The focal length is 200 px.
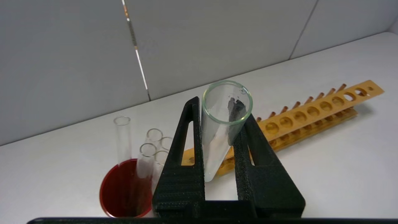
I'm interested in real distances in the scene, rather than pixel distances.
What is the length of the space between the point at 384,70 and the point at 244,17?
1.510 ft

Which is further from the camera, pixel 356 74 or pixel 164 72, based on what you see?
pixel 356 74

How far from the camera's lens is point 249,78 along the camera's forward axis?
51.5 cm

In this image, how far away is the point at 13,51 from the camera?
27.7 cm

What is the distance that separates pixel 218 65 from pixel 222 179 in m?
0.253

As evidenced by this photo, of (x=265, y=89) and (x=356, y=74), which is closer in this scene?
(x=265, y=89)

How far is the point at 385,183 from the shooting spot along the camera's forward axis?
0.365 m

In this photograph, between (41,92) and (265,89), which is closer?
(41,92)

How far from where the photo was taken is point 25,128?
387 mm

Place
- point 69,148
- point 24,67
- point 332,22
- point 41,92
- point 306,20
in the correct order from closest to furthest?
point 24,67 → point 41,92 → point 69,148 → point 306,20 → point 332,22

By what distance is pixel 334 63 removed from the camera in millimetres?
559

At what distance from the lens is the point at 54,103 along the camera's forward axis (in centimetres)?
37.2

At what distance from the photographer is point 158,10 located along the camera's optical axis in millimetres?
313

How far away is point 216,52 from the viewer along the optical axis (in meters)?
0.435

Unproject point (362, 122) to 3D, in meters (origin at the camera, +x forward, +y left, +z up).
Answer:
(0.444, -0.370, -0.027)

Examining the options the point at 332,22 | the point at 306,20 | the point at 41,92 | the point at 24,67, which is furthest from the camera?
the point at 332,22

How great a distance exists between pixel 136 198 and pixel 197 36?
296 millimetres

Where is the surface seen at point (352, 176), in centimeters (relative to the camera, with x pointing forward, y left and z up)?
(37.1, -29.1, -12.3)

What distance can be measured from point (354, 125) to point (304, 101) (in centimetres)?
11.2

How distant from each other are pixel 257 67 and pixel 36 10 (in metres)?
0.460

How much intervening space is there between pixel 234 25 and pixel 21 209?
0.498 metres

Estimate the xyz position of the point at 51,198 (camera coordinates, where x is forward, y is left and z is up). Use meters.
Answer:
(0.342, 0.251, -0.151)

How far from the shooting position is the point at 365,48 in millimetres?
602
